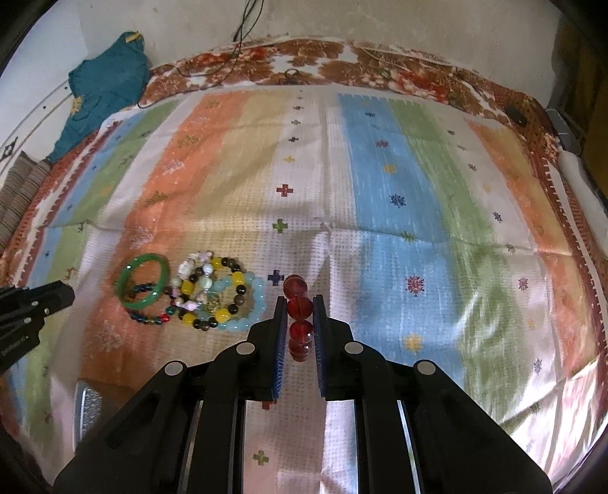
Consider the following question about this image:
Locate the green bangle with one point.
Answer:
(143, 280)

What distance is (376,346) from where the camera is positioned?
0.19m

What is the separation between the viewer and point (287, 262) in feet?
0.76

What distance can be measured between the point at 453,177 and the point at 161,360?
0.46 m

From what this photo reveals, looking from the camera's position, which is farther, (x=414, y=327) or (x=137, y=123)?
(x=137, y=123)

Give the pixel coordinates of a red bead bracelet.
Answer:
[300,308]

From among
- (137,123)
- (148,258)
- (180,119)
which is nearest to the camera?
(148,258)

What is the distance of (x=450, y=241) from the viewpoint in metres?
0.24

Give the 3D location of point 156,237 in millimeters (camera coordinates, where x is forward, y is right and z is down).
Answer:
(253, -185, -14)

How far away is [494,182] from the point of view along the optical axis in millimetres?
311

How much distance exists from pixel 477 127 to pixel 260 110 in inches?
20.84

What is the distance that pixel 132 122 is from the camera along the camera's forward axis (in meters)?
0.43

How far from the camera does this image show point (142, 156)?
0.34 meters

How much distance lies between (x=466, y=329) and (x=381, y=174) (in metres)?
0.23

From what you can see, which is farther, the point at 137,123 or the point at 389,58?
the point at 389,58

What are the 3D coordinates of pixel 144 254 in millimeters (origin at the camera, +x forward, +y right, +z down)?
(236, -192, 7)

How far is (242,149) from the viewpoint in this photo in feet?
1.07

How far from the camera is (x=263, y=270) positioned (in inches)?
9.00

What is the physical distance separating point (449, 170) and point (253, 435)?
43.8 cm
